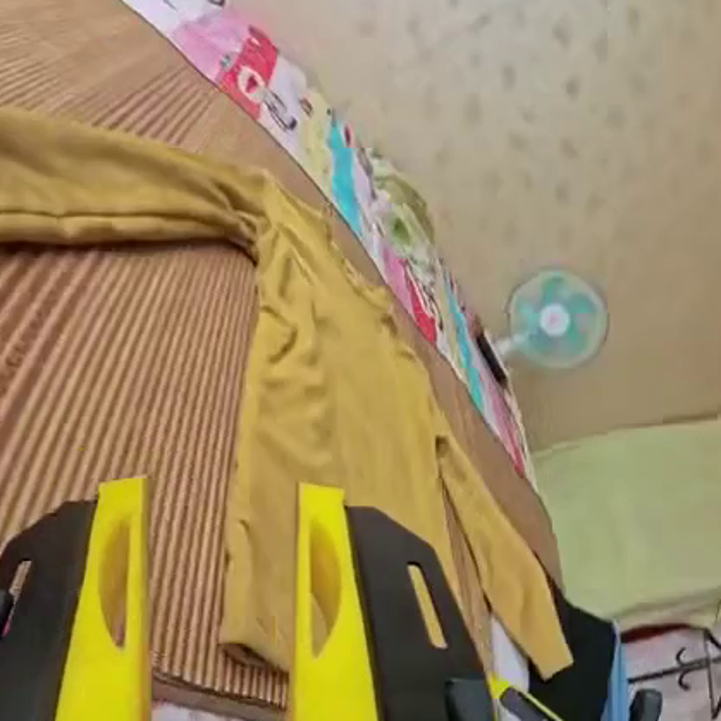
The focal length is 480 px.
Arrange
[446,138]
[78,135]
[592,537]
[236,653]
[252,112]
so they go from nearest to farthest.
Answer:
[236,653], [78,135], [252,112], [446,138], [592,537]

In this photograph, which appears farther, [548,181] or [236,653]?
[548,181]

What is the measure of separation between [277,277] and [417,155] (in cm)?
123.6

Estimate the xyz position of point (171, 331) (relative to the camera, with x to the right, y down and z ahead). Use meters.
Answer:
(-0.127, -0.024, 0.318)

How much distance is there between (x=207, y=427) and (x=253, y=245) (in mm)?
237

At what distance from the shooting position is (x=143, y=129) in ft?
1.466

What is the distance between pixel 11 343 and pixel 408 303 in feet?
3.064

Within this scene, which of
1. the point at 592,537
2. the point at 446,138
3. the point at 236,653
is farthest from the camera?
the point at 592,537

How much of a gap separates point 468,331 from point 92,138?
4.740 ft

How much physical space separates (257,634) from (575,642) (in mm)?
770

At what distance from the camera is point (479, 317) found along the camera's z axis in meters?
1.946

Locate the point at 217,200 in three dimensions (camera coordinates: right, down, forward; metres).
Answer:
(-0.120, -0.148, 0.425)

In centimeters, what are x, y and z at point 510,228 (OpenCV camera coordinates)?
(53.0, -47.1, 171.2)

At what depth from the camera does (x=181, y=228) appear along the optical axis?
1.240ft

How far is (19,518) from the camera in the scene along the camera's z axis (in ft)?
0.529

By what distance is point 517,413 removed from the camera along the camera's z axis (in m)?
1.800

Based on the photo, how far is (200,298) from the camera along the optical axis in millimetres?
372

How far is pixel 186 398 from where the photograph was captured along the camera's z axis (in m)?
0.297

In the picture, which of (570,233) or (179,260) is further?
(570,233)

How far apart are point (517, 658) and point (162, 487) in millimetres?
662

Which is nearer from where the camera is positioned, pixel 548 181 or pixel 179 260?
pixel 179 260

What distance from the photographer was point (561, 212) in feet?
5.503

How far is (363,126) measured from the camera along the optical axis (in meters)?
1.465
